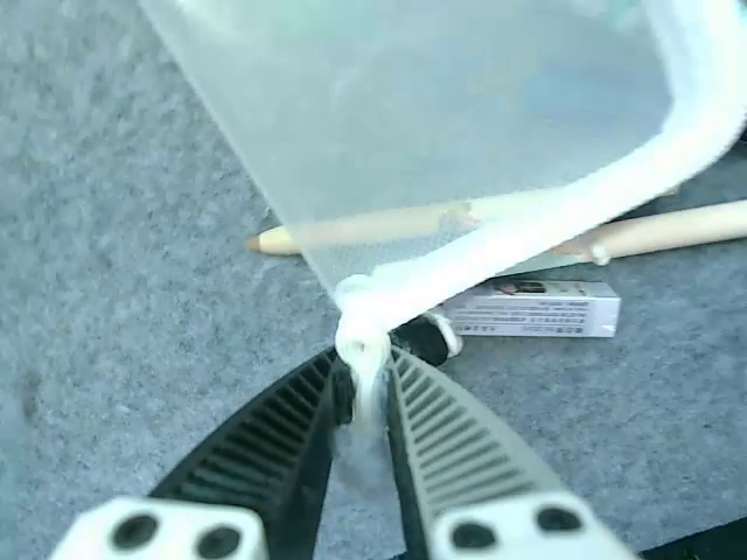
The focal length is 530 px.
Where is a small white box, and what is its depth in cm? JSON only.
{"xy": [532, 308], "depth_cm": 18.2}
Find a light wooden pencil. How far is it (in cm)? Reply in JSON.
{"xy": [690, 229], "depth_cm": 16.8}
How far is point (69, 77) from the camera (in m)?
0.179
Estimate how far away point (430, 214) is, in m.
0.184
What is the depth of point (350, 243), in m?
0.191
